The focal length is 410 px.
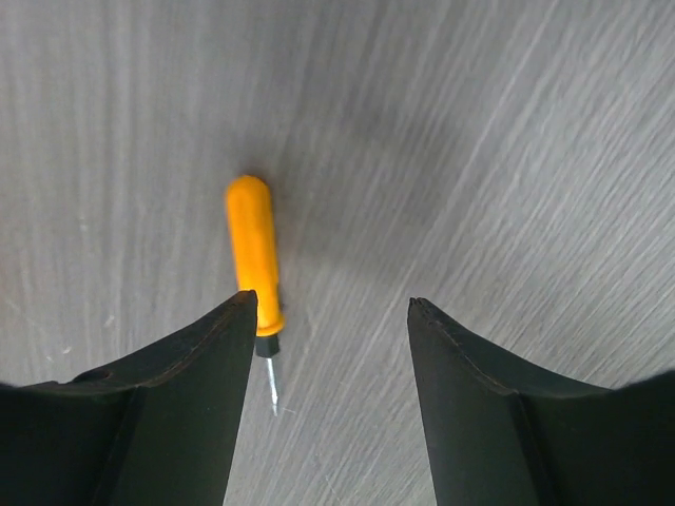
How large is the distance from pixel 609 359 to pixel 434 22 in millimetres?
162

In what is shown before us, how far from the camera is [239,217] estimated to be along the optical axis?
0.165m

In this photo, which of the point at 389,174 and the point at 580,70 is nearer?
the point at 580,70

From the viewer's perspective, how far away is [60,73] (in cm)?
16.4

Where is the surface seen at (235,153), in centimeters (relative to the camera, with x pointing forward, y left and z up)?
(16.8, 4.2, 4.0)

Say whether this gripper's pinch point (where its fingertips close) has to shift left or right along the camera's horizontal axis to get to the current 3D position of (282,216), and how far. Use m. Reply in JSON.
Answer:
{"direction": "left", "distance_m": 0.022}

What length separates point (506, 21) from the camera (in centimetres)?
12.9

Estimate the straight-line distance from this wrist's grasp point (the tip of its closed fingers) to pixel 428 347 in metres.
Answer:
0.048

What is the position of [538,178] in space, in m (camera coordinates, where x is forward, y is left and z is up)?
(0.151, -0.073, 0.027)

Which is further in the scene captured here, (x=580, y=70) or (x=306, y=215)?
(x=306, y=215)

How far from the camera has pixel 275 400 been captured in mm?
240

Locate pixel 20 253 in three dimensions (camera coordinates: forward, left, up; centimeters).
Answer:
(21.9, 17.1, -0.1)

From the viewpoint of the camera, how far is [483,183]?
0.511ft

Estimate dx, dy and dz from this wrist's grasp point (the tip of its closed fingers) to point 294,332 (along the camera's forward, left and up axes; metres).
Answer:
(0.062, 0.020, -0.023)

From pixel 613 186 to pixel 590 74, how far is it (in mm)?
41

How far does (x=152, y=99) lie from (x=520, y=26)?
13.6 cm

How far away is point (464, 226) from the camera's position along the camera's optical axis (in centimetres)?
16.6

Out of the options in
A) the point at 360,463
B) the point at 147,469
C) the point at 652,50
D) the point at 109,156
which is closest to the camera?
the point at 147,469

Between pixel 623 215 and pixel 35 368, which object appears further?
pixel 35 368

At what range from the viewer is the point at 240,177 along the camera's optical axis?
16.7cm

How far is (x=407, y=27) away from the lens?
0.135m

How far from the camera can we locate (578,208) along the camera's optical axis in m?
0.154

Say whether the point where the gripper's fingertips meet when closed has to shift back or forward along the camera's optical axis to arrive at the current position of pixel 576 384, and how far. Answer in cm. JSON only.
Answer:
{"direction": "back", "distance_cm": 7.6}

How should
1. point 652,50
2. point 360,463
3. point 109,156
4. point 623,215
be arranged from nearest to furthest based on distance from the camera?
point 652,50, point 623,215, point 109,156, point 360,463

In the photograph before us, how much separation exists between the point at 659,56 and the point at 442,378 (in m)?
0.121

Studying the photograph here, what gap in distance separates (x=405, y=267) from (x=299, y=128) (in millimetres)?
73

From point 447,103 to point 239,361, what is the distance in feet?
0.361
